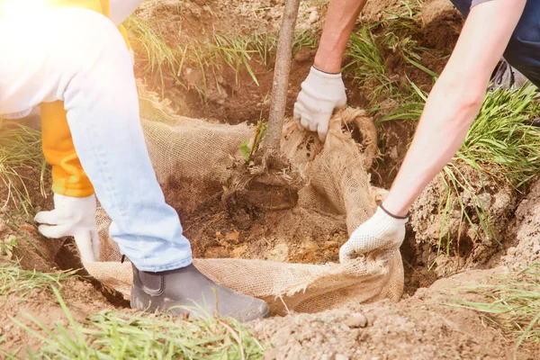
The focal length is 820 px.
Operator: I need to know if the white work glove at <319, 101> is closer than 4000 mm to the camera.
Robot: Yes.
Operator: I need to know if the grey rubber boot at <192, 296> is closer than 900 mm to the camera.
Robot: No.
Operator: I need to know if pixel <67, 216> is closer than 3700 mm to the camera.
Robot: Yes.
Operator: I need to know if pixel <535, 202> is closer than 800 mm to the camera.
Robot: No.
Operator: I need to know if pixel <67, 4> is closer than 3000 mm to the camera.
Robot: Yes.
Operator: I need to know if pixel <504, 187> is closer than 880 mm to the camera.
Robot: No.
